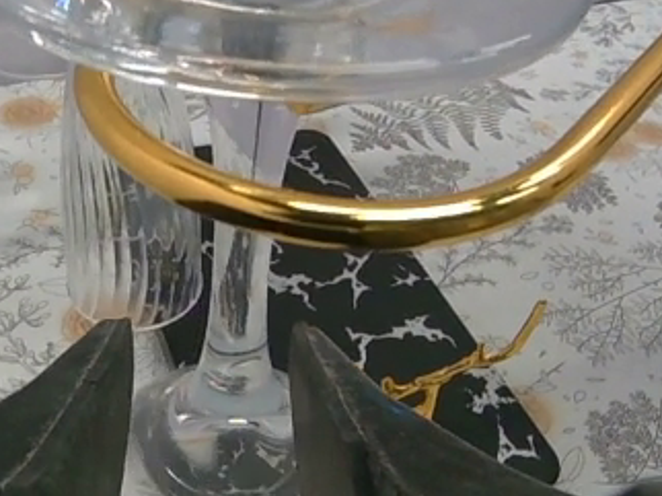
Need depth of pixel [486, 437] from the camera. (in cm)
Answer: About 35.1 cm
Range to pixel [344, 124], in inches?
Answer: About 21.8 in
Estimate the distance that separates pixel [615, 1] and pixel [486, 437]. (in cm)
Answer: About 56.2 cm
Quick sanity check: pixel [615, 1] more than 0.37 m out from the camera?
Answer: Yep
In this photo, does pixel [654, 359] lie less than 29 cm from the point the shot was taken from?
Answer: Nope
